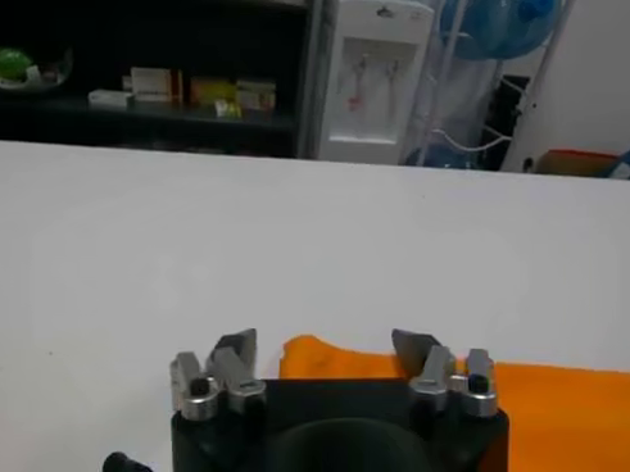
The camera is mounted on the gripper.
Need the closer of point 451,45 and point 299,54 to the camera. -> point 451,45
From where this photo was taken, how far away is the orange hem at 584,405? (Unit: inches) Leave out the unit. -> 8.7
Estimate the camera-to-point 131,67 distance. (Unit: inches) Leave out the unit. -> 61.7
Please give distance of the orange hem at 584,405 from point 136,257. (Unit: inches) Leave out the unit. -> 10.8
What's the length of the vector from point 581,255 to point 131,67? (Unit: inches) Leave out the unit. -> 65.1
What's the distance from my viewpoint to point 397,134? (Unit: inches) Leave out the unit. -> 58.1
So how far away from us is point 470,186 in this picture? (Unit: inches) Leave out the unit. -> 16.9
